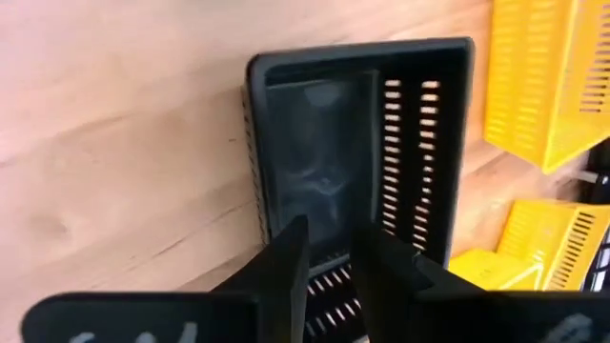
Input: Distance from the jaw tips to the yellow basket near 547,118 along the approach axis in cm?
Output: 11.7 cm
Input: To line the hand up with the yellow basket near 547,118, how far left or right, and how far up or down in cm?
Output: Right 16.0 cm, up 1.6 cm
